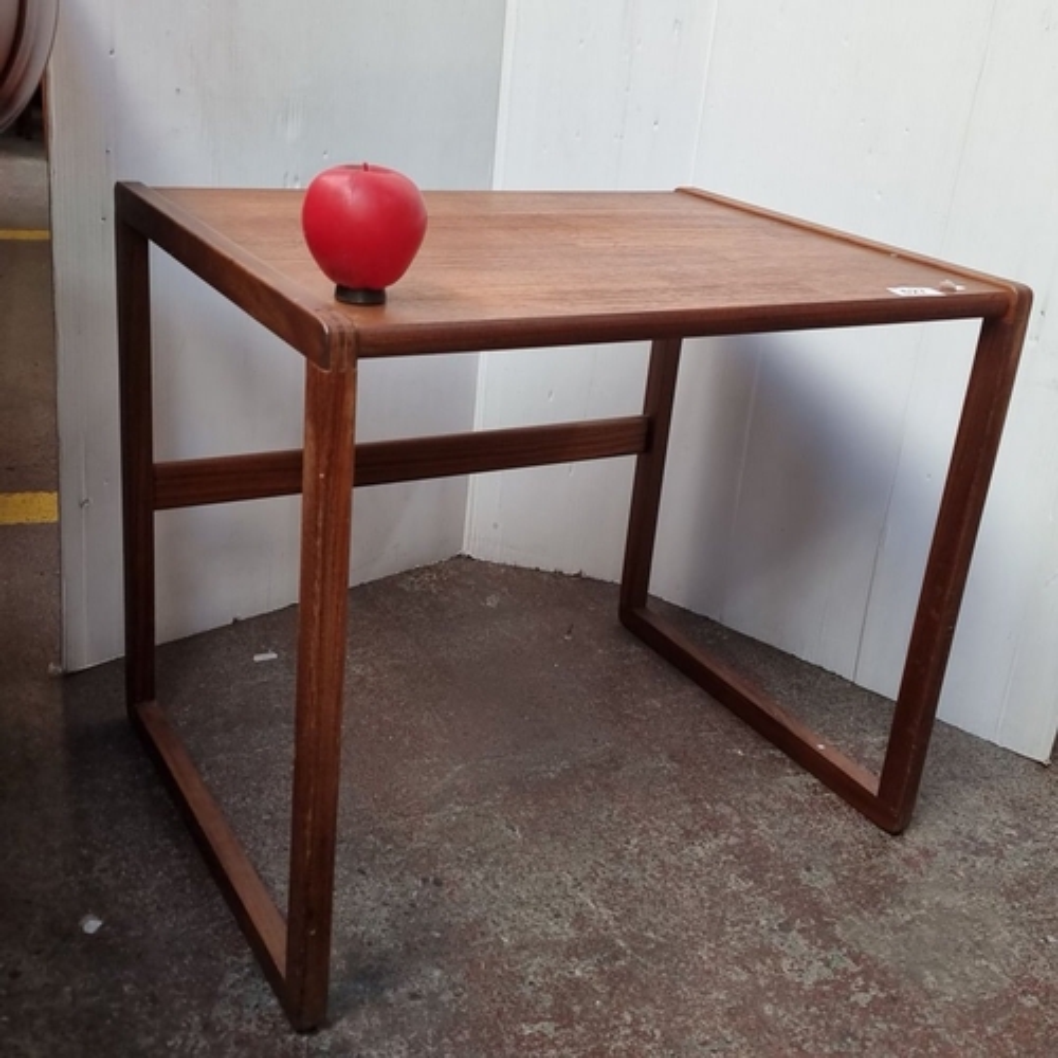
the table leg near column 318, row 686 / the table apron near column 400, row 462 distance (m): 0.47
farther one between the table apron near column 400, row 462 and the red apple near column 362, row 229: table apron
camera-nearest of the teak table top near column 563, row 267 and the surface at column 686, row 483: teak table top near column 563, row 267
camera depth of the table leg near column 318, row 686 (m): 1.53
front-most of the surface at column 248, row 136, the surface at column 420, row 511: surface at column 248, row 136
depth of the surface at column 250, row 902 (m): 1.71
the red apple near column 362, row 229 distance from the teak table top near column 563, row 267 (m): 0.29
